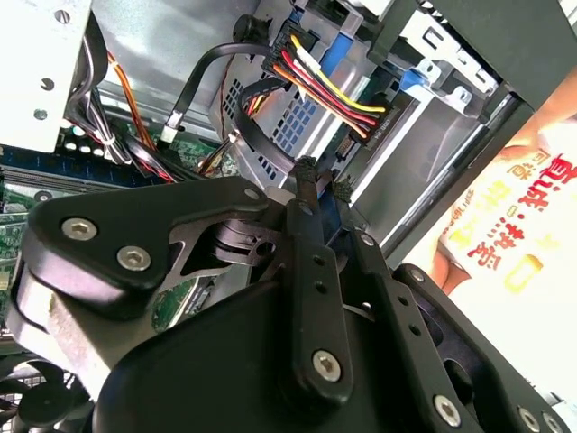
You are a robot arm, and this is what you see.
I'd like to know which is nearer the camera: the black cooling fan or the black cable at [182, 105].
the black cable
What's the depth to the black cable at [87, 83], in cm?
14.8 centimeters
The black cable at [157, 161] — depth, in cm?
23.5 centimeters
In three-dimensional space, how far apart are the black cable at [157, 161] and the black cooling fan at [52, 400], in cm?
22.8 centimeters
